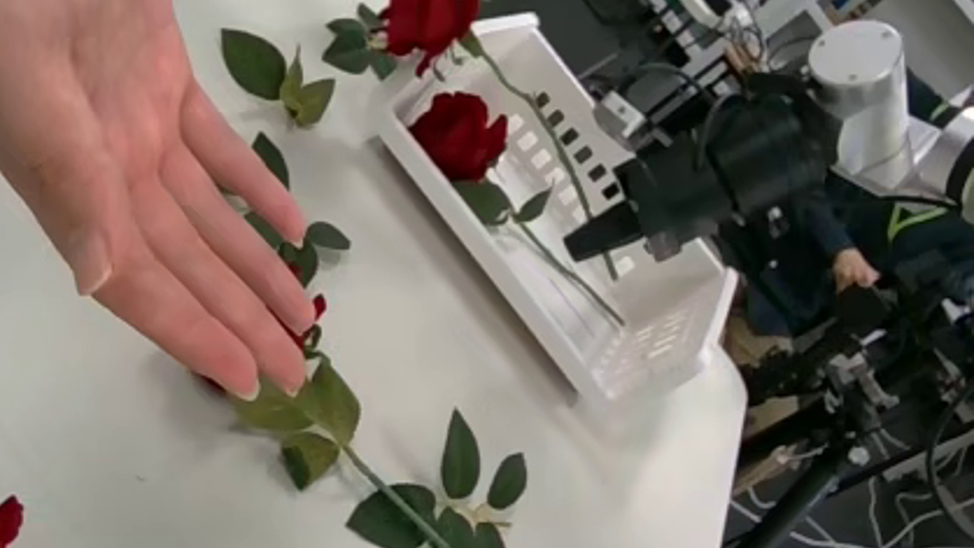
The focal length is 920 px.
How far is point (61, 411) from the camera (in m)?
0.454
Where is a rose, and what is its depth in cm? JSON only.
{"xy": [425, 10], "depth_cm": 72.1}
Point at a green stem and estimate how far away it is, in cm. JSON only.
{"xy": [439, 544], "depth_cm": 58.0}
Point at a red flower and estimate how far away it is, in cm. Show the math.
Location: (460, 138)
Endpoints: (429, 108), (494, 162)
Apparent size = √((494 − 429)² + (162 − 108)²) = 85 px
Physical size ≈ 7.6 cm
Depth = focal length × physical size / apparent size = 920 × 7.6 / 85 = 82.3 cm
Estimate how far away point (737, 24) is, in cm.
314.6
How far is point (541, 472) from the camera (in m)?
0.725
